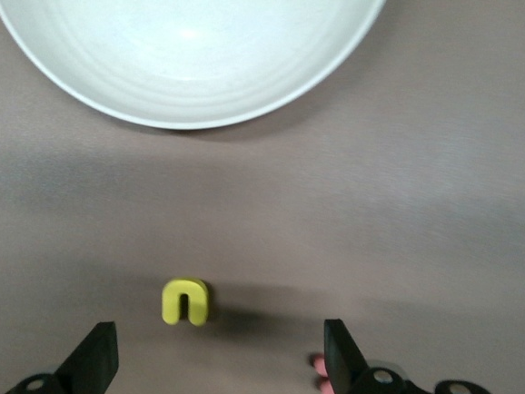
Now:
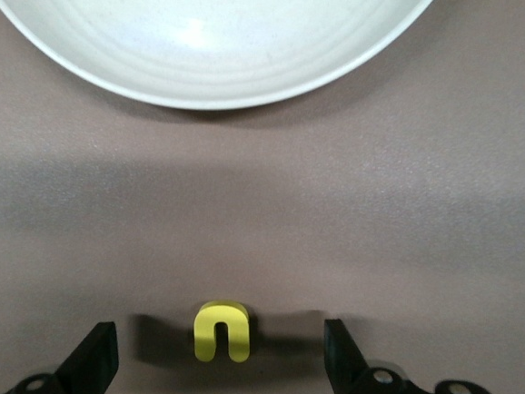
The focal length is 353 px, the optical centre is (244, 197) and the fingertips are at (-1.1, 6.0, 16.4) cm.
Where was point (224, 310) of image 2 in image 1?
[187, 284]
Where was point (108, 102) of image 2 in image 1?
[100, 115]
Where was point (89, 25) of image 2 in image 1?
[87, 54]
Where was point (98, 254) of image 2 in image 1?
[89, 237]
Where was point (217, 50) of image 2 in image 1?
[189, 78]
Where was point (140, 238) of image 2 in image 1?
[123, 225]
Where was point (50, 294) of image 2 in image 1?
[49, 267]
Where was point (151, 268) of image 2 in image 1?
[131, 248]
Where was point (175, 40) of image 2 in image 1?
[156, 69]
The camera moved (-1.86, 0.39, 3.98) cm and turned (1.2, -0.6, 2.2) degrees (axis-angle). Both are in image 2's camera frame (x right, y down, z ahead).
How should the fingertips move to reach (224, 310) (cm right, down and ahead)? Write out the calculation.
Match in image 1: (187, 284)
Lens distortion: small
Corrected for the turn = (187, 284) rotated by (-1.2, 0.6, -2.2) degrees = (194, 294)
Parallax in x = 194 - 224 = -30 px
Pixels from centre = 194 - 244 = -50 px
Depth = (focal length · move right - pixels from centre · move ahead) / parallax = (353 · (-1.86) - (-50) · 3.98) / (-30) = (-656.58 - (-199)) / (-30) = -457.58 / (-30) = 15.3 cm
Right of the camera = (x - centre x) · depth / focal length = (224 - 244) · 15.3 / 353 = -0.9 cm
Down from the camera = (y - centre y) · depth / focal length = (310 - 197) · 15.3 / 353 = 4.9 cm
Offset = (right, down, depth) - fingertips = (-0.9, 4.9, 15.3) - (-1.1, 6.0, 16.4) = (0.2, -1.1, -1.1) cm
Is that point where the fingertips would close? maybe
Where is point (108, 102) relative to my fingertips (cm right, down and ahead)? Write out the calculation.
Match in image 1: (100, 115)
Lens distortion: small
Corrected for the turn = (100, 115) rotated by (-1.2, 0.6, -2.2) degrees = (102, 129)
Parallax in y = 129 - 102 = 27 px
Pixels from centre = 129 - 197 = -68 px
Depth = (focal length · move down - pixels from centre · move ahead) / parallax = (353 · 0.39 - (-68) · 3.98) / 27 = (137.67 - (-270.64)) / 27 = 408.31 / 27 = 15.1 cm
Right of the camera = (x - centre x) · depth / focal length = (108 - 244) · 15.1 / 353 = -5.8 cm
Down from the camera = (y - centre y) · depth / focal length = (102 - 197) · 15.1 / 353 = -4.1 cm
Offset = (right, down, depth) - fingertips = (-5.8, -4.1, 15.1) - (-1.1, 6.0, 16.4) = (-4.7, -10.1, -1.3) cm
Is that point where the fingertips would close? no
